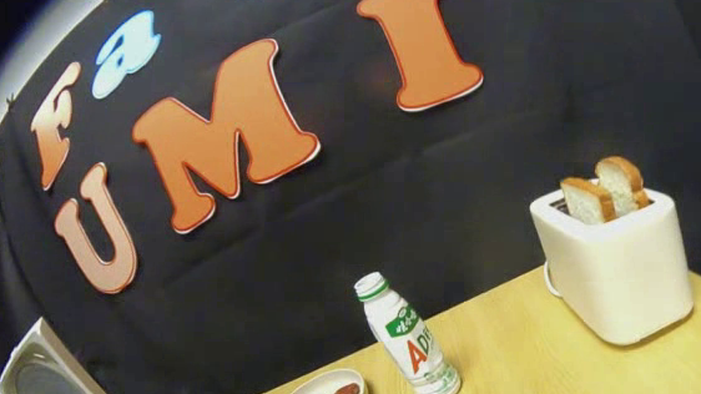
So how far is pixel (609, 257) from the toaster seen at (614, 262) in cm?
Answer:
Around 0.8 cm.
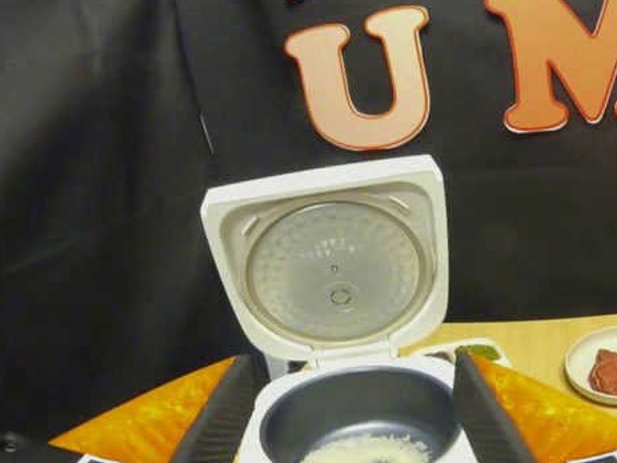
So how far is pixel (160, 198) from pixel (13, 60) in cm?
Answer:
Around 48.1 cm.
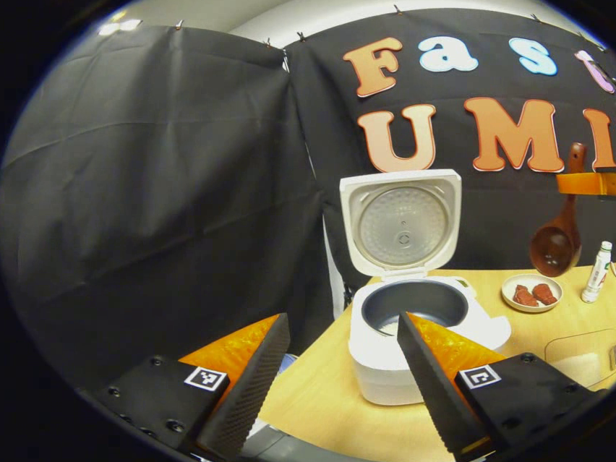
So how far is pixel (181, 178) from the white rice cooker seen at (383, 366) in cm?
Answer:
Around 69.0 cm.
